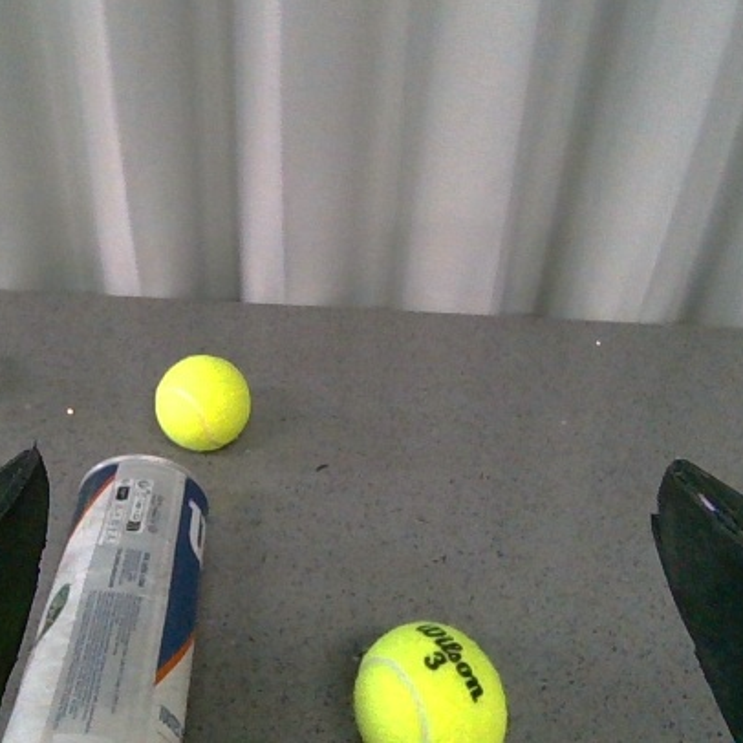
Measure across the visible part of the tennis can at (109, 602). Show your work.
Physical span ≈ 7.3 cm
Opposite edges: (48, 595), (197, 613)
Apparent span = √((197 - 48)² + (613 - 595)²) = 150 px
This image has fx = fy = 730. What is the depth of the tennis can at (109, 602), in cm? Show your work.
Depth = focal length × physical span / apparent span = 730 × 7.3 / 150 = 35.5 cm
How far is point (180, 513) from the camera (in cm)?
39.7
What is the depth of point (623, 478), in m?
0.516
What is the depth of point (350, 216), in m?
0.699
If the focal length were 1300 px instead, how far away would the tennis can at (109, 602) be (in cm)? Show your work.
Depth = focal length × physical span / apparent span = 1300 × 7.3 / 150 = 63.3 cm
